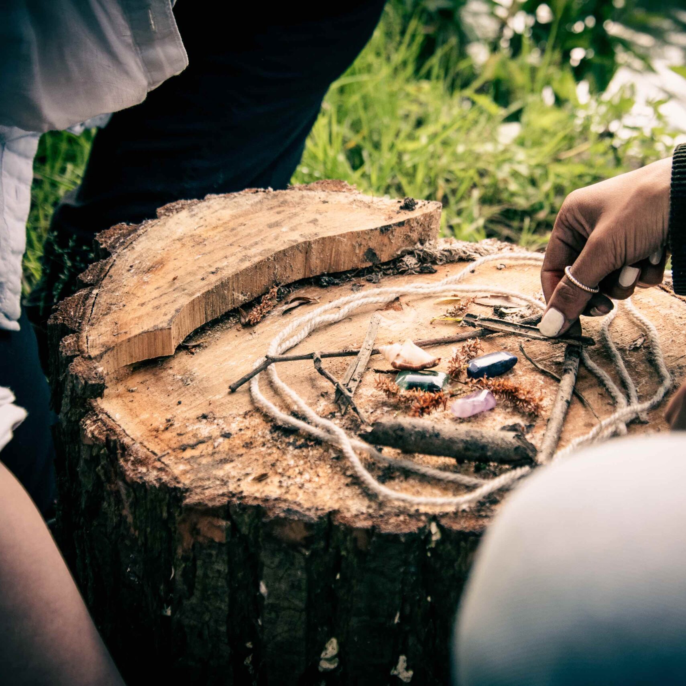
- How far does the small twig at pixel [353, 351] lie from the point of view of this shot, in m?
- I'd estimate 0.647 m.
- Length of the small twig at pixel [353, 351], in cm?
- I'd guess 20.1 cm.
